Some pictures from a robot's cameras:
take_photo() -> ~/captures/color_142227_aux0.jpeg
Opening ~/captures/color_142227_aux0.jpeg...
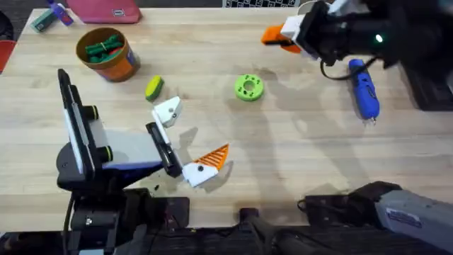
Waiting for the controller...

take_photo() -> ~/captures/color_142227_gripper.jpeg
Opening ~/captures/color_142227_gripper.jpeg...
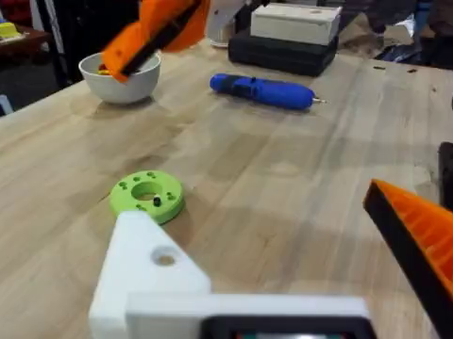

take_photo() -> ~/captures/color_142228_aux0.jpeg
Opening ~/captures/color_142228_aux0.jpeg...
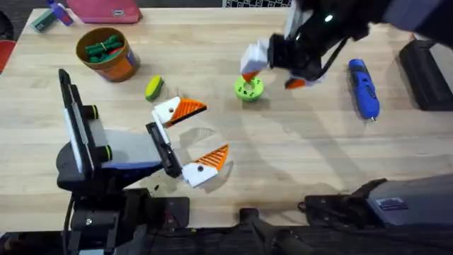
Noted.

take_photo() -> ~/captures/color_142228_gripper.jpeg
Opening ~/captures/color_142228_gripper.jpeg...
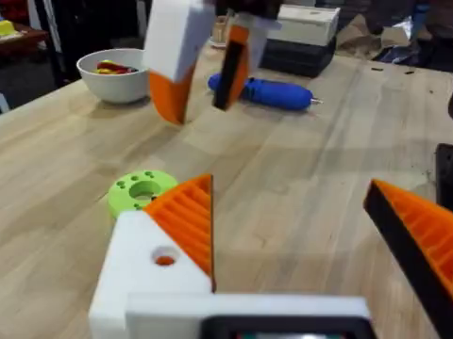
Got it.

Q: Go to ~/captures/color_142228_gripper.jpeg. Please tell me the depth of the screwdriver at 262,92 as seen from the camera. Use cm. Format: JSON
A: {"answer_cm": 64.7}
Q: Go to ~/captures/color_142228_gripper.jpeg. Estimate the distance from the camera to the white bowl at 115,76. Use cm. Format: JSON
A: {"answer_cm": 57.8}
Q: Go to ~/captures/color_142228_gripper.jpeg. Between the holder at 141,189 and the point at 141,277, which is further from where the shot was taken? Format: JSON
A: {"answer": "holder at 141,189"}
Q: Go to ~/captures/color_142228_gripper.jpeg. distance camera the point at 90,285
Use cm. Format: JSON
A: {"answer_cm": 32.6}
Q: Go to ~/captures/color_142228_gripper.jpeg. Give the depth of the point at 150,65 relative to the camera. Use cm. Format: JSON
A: {"answer_cm": 26.7}
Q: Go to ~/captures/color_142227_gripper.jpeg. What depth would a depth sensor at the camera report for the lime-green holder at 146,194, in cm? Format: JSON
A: {"answer_cm": 43.3}
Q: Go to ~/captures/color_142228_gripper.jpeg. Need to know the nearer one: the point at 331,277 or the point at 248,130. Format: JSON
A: {"answer": "point at 331,277"}
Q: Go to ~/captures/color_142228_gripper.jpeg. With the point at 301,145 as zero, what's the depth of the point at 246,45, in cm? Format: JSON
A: {"answer_cm": -22.0}
